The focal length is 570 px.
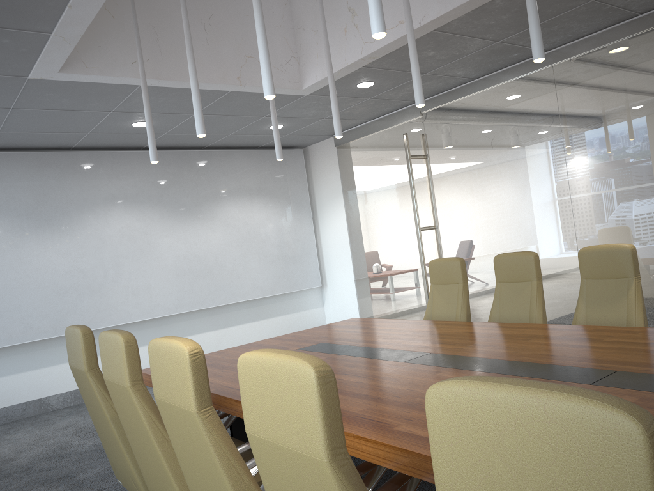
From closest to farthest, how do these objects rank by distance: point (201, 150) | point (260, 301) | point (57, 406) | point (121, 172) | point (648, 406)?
1. point (648, 406)
2. point (57, 406)
3. point (121, 172)
4. point (201, 150)
5. point (260, 301)

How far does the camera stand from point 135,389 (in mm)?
2722

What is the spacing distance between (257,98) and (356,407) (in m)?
4.75

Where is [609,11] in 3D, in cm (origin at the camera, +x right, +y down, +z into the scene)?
(266, -220, 533)

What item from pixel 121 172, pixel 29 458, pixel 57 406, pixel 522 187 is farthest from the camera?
pixel 121 172

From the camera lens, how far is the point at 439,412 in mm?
1104

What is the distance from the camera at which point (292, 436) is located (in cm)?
155

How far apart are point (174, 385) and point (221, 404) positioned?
1.22 meters

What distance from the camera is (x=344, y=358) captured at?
3.93 meters

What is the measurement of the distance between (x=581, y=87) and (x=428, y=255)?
3027 millimetres

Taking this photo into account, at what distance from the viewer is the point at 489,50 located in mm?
6029

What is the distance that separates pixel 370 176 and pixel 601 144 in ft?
12.1

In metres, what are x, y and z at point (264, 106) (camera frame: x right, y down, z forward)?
(-0.77, -1.73, 7.04)

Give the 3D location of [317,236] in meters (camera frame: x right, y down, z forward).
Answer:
(-0.18, -0.16, 10.30)

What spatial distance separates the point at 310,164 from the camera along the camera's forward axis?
10220 millimetres

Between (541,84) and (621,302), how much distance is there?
322 cm

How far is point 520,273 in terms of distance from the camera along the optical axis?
4914mm

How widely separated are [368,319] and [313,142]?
500 centimetres

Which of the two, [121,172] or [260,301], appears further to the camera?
[260,301]

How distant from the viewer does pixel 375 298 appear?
9.16 metres

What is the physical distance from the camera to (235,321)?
9.27 metres

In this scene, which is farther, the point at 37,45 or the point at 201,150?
the point at 201,150

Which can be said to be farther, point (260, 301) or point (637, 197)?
point (260, 301)
